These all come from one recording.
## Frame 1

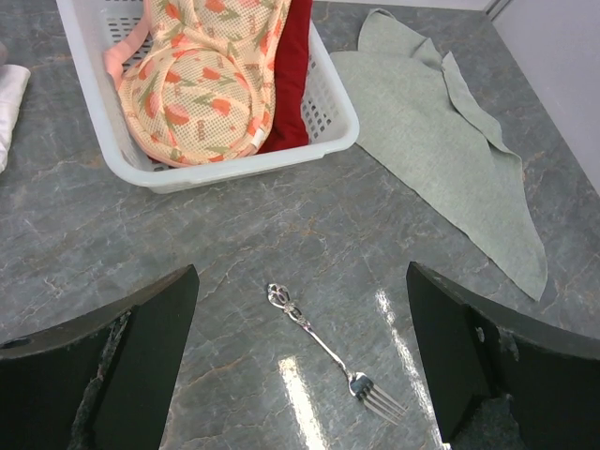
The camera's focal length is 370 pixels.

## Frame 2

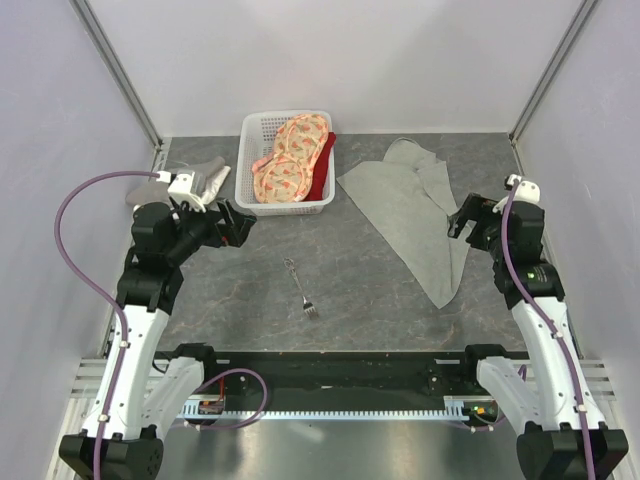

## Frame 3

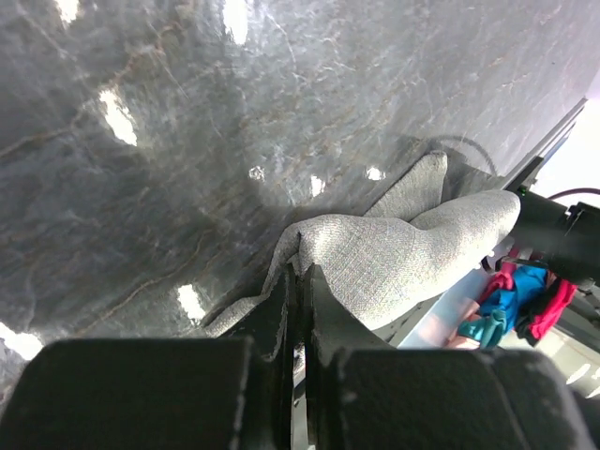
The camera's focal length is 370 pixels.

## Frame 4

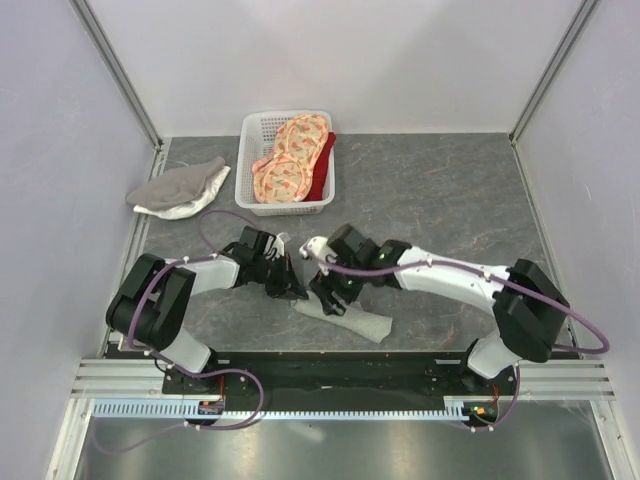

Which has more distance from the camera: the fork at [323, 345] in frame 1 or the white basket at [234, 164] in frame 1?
fork
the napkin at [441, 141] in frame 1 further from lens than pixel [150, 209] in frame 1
Yes.
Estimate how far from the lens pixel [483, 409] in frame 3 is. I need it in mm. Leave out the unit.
30
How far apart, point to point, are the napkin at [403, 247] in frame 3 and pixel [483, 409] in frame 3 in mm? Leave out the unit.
149
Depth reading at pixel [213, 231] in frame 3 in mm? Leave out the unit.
116
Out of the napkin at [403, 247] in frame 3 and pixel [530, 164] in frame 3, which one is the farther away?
pixel [530, 164] in frame 3
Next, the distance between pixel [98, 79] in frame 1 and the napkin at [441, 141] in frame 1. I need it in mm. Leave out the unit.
498
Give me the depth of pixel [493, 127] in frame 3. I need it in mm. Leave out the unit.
287
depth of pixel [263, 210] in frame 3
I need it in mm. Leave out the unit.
130
